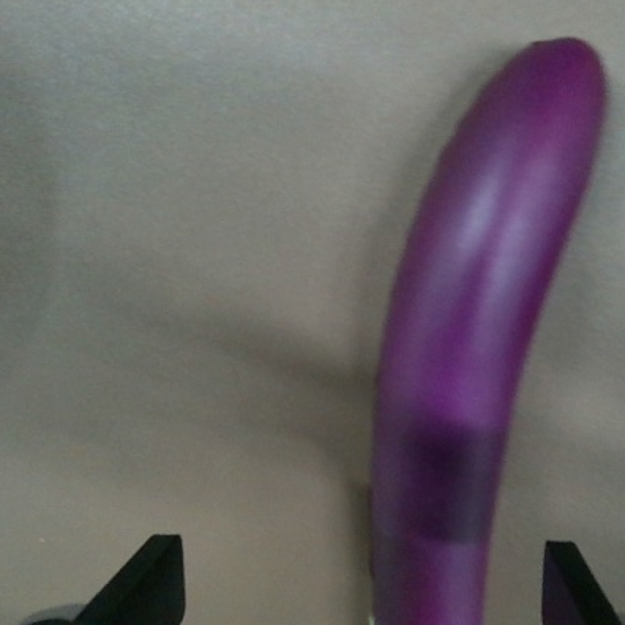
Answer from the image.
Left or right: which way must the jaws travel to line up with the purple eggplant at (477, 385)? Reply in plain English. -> Right!
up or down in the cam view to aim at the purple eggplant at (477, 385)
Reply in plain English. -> Up, in its own frame.
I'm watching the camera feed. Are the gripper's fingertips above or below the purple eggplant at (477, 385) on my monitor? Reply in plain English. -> In the picture, the gripper's fingertips are below the purple eggplant at (477, 385).
